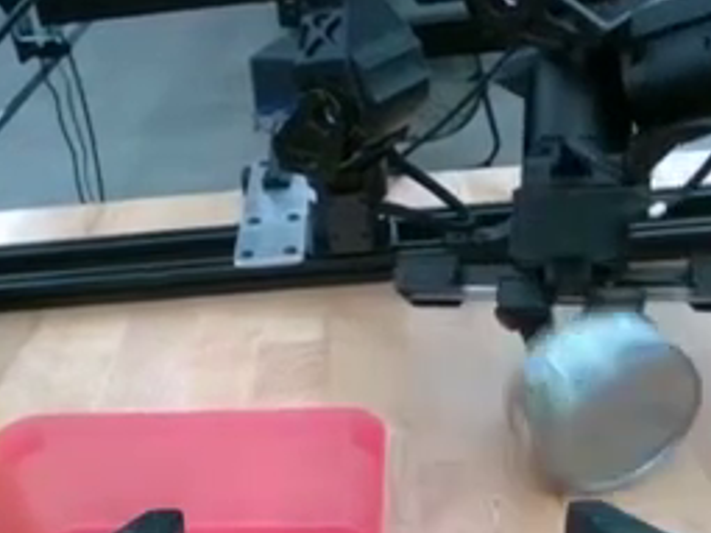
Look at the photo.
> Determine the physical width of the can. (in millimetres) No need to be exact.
89 mm
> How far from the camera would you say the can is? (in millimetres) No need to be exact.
411 mm
